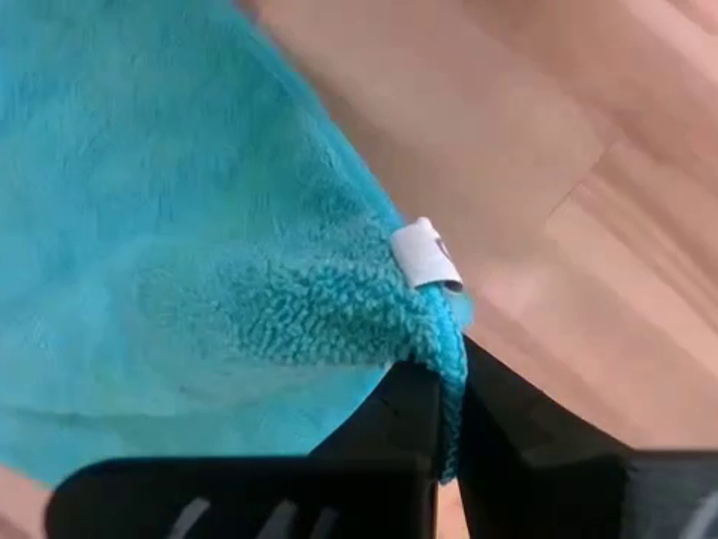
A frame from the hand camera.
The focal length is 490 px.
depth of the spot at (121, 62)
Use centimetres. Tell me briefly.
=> Close to 20.4 centimetres.
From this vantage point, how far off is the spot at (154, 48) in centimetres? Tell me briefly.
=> It's 20.1 centimetres away.
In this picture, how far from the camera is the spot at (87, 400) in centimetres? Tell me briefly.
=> 23.8 centimetres or so.
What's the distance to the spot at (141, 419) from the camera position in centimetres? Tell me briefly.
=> It's about 23.0 centimetres away.
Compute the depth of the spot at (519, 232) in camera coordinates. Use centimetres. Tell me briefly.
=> About 18.7 centimetres from the camera.
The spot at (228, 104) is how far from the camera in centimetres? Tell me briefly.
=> Somewhere near 19.8 centimetres.
